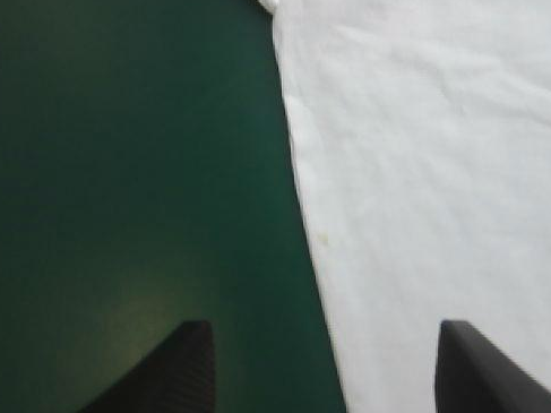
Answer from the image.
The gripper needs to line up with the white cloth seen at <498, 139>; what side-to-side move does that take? 2.9 inches right.
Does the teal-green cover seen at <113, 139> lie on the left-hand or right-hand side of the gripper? Left.
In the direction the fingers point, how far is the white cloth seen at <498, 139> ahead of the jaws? 5.2 inches.
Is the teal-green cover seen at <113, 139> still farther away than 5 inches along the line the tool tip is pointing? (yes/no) Yes.
